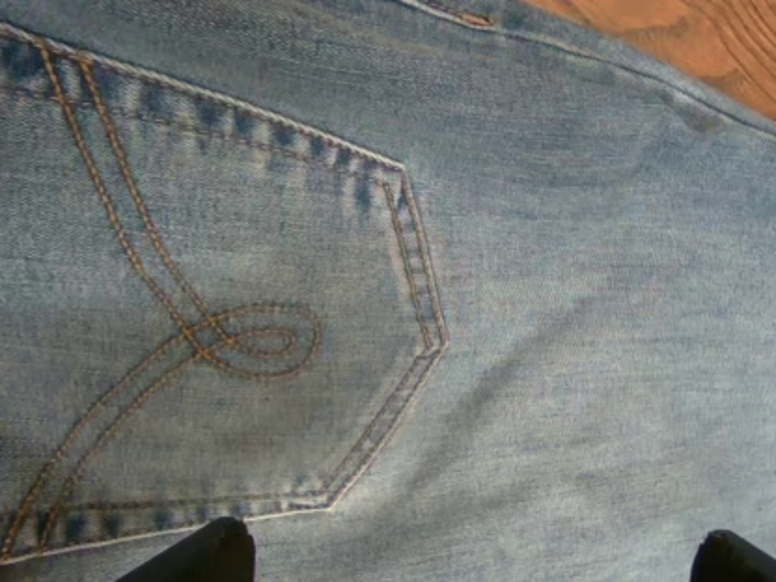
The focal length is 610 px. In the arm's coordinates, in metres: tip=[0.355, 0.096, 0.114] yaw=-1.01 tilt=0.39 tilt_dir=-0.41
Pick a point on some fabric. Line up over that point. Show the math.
Fabric: pixel (366, 277)
Where the gripper would land: (357, 353)
Offset right in the image ≈ 0.003 m
Offset up in the image ≈ 0.026 m
Image right, in the arm's axes = (cos(yaw), sin(yaw)) = (cos(-1.01), sin(-1.01)) = (0.532, -0.847)
Image up, in the arm's axes = (-sin(yaw), cos(yaw)) = (0.847, 0.532)
Move = offset right · image right + offset up · image up = 0.003 · (0.532, -0.847) + 0.026 · (0.847, 0.532) = (0.024, 0.011) m
New position = tip + move = (0.355, 0.096) + (0.024, 0.011) = (0.379, 0.107) m
Length of the move = √(0.024² + 0.011²) = 0.026 m
Lined up before moving (within 0.02 m)? 0.026 ≥ 0.02, so no
